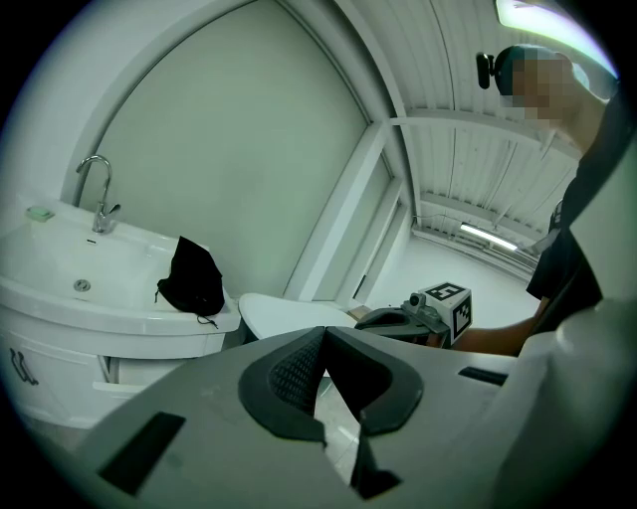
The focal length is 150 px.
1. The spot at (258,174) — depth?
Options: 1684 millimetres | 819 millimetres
819 millimetres
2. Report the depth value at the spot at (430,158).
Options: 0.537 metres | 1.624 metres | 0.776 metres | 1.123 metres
1.624 metres
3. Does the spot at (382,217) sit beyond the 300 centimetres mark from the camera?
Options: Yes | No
No
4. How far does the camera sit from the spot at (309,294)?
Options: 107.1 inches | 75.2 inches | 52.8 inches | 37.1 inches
52.8 inches
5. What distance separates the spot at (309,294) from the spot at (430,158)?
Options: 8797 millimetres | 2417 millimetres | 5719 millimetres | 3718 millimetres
2417 millimetres
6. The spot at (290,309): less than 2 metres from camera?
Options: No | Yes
Yes
